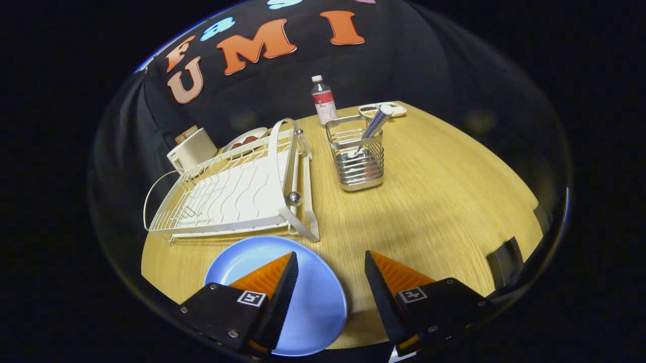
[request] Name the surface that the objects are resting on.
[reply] A light wooden tabletop
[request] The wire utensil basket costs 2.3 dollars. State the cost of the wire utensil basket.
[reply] 2.3 dollars
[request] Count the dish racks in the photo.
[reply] There is one dish rack.
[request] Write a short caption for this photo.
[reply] Gripper above a plate near a dish rack
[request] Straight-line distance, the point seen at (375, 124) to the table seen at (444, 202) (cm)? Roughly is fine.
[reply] 16
